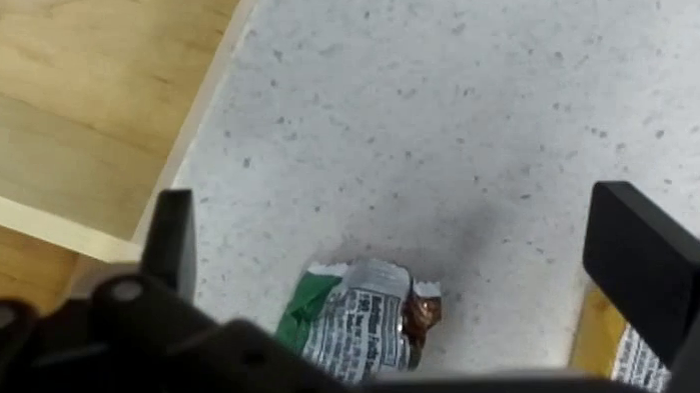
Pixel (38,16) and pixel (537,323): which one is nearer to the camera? Pixel (537,323).
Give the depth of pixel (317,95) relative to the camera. 20.8 cm.
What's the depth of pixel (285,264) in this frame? 23.2 cm.
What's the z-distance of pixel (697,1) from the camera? 21.3 cm.
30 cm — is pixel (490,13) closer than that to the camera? Yes.
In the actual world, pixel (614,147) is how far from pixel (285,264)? 10.5 cm.
